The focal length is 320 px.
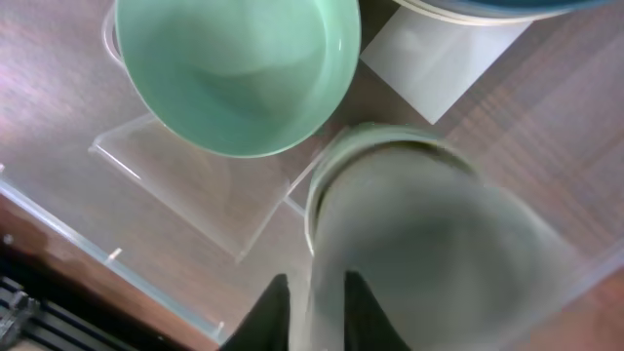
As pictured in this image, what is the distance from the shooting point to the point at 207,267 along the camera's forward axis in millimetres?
279

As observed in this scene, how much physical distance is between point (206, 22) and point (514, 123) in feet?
0.724

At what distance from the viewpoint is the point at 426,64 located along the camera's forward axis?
0.702 ft

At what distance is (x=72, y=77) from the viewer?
9.20 inches

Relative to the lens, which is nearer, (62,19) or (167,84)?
(167,84)

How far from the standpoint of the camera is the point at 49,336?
28.7 centimetres

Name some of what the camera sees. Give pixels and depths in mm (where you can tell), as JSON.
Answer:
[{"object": "pale grey-green bowl", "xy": [439, 245]}, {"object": "mint green bowl", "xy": [235, 72], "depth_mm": 201}]

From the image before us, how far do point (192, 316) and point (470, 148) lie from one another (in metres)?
0.282

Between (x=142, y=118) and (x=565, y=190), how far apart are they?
1.073ft

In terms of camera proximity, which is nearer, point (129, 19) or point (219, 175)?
point (129, 19)

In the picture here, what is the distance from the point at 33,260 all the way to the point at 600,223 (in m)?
0.484

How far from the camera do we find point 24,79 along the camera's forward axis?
23.6 cm

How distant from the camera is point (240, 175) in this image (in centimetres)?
24.9

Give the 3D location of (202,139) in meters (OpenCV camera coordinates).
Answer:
(-0.058, -0.019, 0.172)

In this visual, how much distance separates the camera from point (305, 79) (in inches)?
7.88

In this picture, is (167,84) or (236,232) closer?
(167,84)

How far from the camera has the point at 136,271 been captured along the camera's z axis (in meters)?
0.286

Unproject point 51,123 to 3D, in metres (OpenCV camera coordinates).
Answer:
(-0.203, -0.040, 0.246)
